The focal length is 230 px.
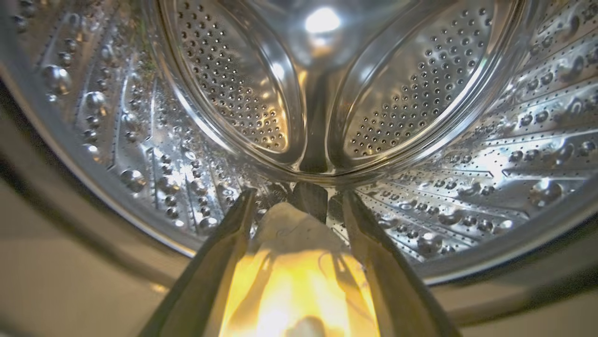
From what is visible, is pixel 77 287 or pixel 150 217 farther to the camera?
pixel 150 217

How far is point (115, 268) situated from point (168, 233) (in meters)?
0.042

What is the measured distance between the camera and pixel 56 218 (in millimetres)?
116

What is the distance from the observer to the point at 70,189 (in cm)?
12.9

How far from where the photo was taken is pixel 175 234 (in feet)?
0.574

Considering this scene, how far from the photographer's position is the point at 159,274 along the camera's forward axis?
14.6cm

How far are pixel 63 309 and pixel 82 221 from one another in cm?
4.8

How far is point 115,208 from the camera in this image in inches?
5.83

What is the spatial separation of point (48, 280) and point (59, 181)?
0.054 meters

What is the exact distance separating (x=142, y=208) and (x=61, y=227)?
2.08 inches

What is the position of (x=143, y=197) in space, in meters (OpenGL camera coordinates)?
(-0.121, -0.026, -0.175)

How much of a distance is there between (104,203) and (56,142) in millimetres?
46

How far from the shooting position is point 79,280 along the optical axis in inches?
4.40

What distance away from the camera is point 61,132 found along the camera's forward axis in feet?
0.438

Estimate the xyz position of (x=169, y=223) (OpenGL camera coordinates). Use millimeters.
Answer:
(-102, -47, -178)

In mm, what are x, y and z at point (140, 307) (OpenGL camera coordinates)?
(-89, -81, -125)

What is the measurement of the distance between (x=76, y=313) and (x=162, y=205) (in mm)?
91

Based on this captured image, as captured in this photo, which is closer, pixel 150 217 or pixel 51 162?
pixel 51 162

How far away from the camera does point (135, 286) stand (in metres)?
0.131

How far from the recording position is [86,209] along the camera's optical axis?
5.27 inches
